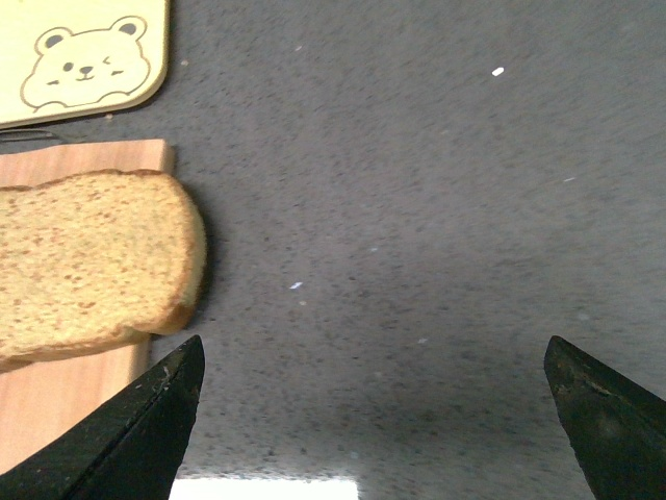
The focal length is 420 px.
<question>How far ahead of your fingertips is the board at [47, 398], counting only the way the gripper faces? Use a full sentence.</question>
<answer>Along where the gripper points, the separation between its tips and the board at [47, 398] is 73 millimetres.</answer>
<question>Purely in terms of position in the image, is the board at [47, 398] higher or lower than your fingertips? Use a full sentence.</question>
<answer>The board at [47, 398] is lower in the image.</answer>
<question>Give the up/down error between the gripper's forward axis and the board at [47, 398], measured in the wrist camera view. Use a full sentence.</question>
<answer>In the gripper frame, the vertical correction needed to align with the board at [47, 398] is 104 millimetres down.</answer>
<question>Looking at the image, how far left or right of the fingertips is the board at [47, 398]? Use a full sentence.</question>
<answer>Taken left-right from the claw, the board at [47, 398] is located 159 millimetres left.</answer>
